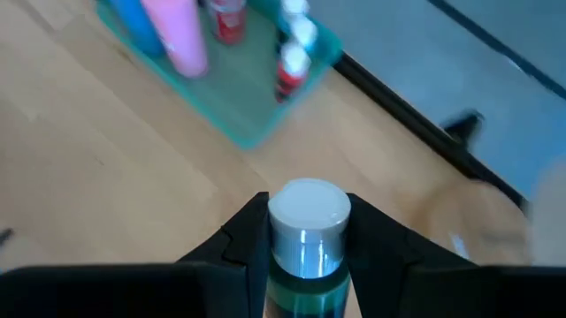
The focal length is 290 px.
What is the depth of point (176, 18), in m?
0.284
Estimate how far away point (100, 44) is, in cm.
39.5
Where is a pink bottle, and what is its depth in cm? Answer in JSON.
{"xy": [173, 13], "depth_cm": 27.8}
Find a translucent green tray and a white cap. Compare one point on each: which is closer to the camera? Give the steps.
Translucent green tray: at (231, 95), depth ≈ 39.9 cm
White cap: at (309, 206), depth ≈ 9.2 cm
Comparison: 9.2 < 39.9
Closer to the camera: white cap
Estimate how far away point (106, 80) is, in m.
0.385
